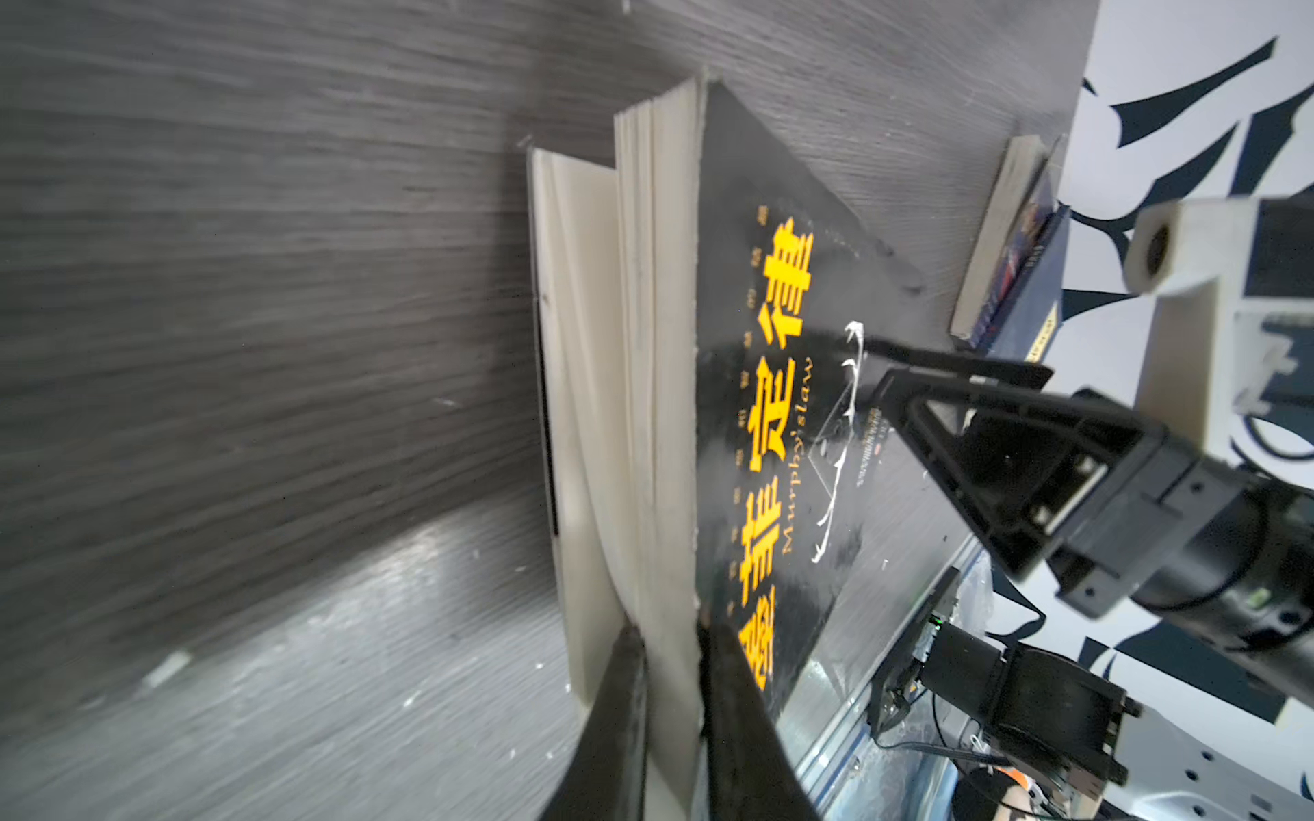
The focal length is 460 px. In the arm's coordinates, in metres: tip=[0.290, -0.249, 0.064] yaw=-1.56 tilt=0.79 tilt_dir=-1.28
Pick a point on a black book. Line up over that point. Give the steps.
Black book: pixel (759, 432)
Spot straight below the gripper: (543, 549)
Error right in the image ~ 0.032 m
Error up in the image ~ 0.037 m
Image right, in the arm's axes = (cos(yaw), sin(yaw)) = (cos(-1.56), sin(-1.56)) = (0.011, -1.000)
Image up, in the arm's axes = (-sin(yaw), cos(yaw)) = (1.000, 0.011)
Move = error right * image right + error up * image up = 0.032 * (0.011, -1.000) + 0.037 * (1.000, 0.011) = (0.037, -0.032) m
New position = tip + move = (0.290, -0.249) + (0.037, -0.032) = (0.327, -0.281) m
Distance to move = sqrt(0.037**2 + (-0.032)**2) = 0.049 m
Lined up to begin with (within 0.02 m)? 0.049 >= 0.02, so no
